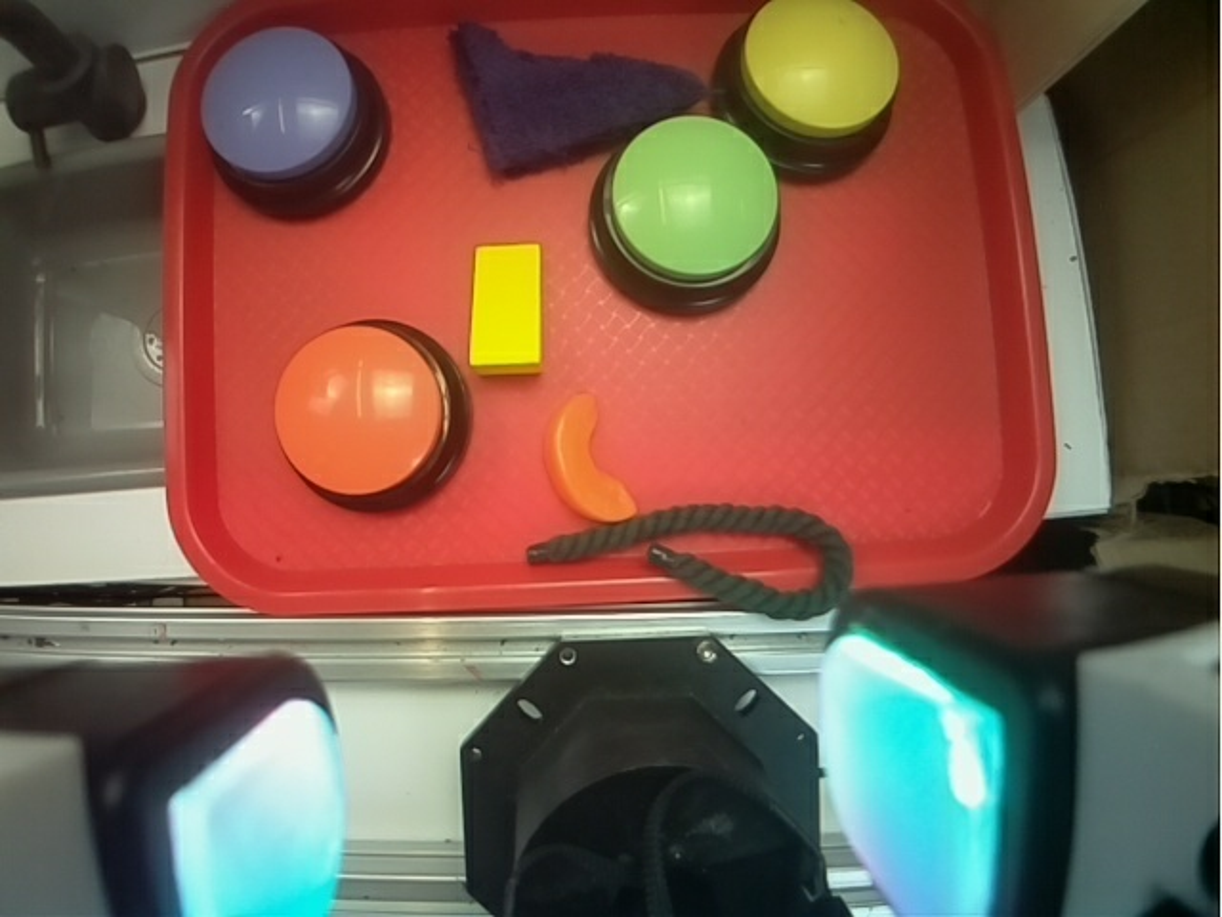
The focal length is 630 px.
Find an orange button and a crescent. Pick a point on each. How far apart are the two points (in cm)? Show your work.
Orange button: pixel (367, 409), depth ≈ 27.0 cm
Crescent: pixel (587, 465), depth ≈ 29.0 cm
Difference across the image ≈ 9.8 cm
Depth difference = 29.0 − 27.0 = 2.0 cm
Straight-line distance = √(difference across the image² + depth difference²) = √(9.8² + 2.0²) = 10.0 cm
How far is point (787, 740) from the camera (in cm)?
27.2
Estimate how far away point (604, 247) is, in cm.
28.7
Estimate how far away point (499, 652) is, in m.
0.297
